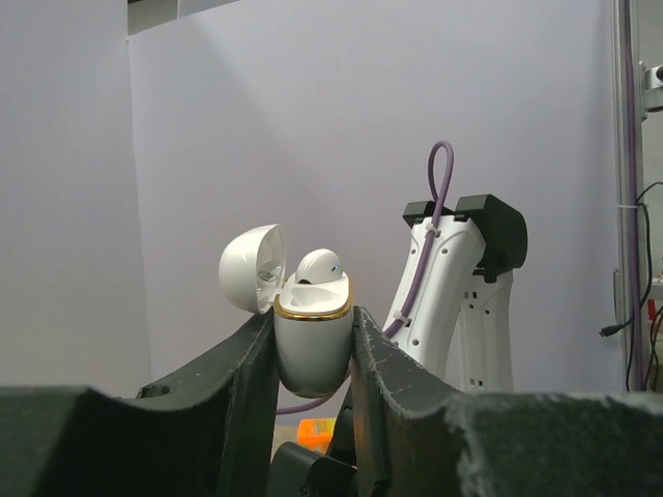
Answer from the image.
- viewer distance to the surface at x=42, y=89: 76.4 cm
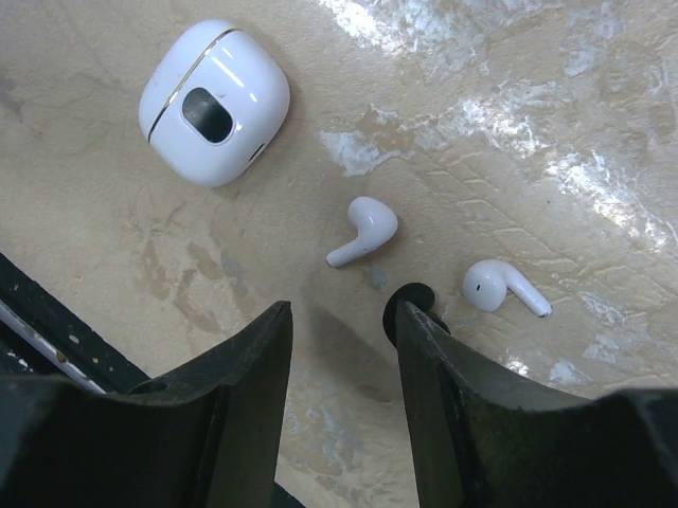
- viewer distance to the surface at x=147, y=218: 17.8 cm
